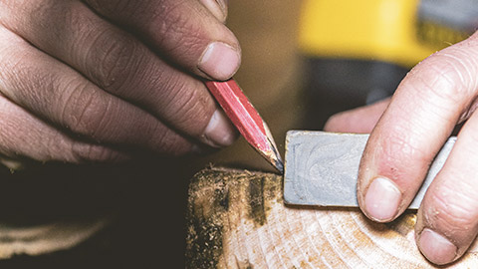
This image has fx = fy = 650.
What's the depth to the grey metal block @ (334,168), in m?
0.197m.

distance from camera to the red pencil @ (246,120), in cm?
21.8cm.

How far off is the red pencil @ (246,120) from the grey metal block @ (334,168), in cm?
3.7cm.

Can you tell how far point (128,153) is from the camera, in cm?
26.1cm.

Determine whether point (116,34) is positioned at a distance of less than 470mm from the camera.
Yep.

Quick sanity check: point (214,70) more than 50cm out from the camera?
Nope.

